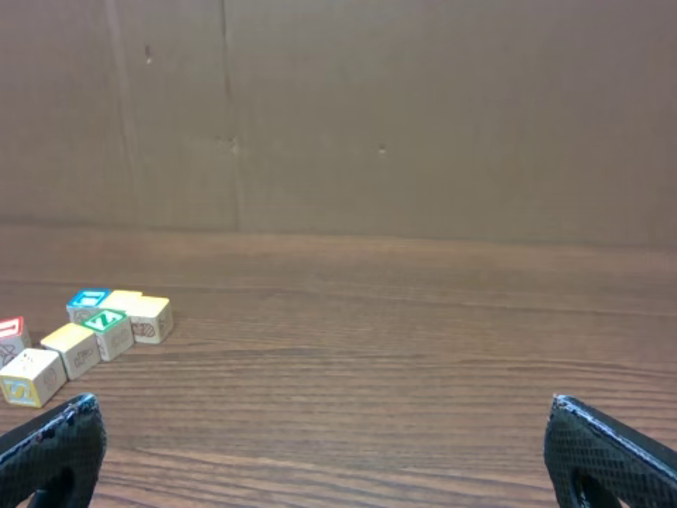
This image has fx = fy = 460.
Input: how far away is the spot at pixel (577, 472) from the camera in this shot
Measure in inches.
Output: The camera is 3.3 in from the spot at pixel (577, 472).
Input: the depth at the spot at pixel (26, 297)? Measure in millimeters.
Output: 473 mm or so.
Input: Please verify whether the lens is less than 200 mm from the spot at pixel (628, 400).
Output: No.
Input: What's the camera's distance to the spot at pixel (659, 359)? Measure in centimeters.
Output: Around 40.7 cm.
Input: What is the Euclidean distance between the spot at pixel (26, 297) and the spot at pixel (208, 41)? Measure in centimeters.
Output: Straight line: 35.3 cm.
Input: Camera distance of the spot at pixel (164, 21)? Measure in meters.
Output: 0.529 m.
